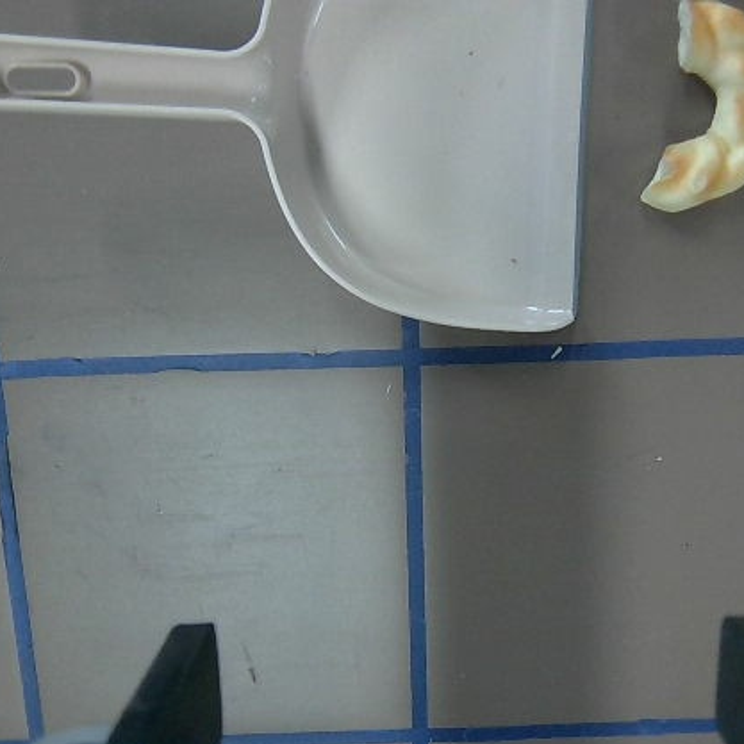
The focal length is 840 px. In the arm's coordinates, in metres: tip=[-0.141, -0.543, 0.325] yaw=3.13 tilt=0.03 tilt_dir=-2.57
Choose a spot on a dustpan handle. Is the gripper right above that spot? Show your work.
Dustpan handle: pixel (8, 72)
Where the gripper would land: (428, 386)
Gap right in the picture ≈ -0.188 m
Gap up in the picture ≈ 0.157 m
Picture right, in the arm's axes = (cos(yaw), sin(yaw)) = (cos(3.13), sin(3.13)) = (-1.000, 0.012)
Picture up, in the arm's axes = (-sin(yaw), cos(yaw)) = (-0.012, -1.000)
Move = gap right · picture right + gap up · picture up = -0.188 · (-1.000, 0.012) + 0.157 · (-0.012, -1.000) = (0.186, -0.159) m
Goal = tip + move = (-0.141, -0.543) + (0.186, -0.159) = (0.045, -0.702) m
Distance to move = √(0.186² + (-0.159)²) = 0.245 m
Lined up (within 0.02 m)? 0.245 ≥ 0.02, so no
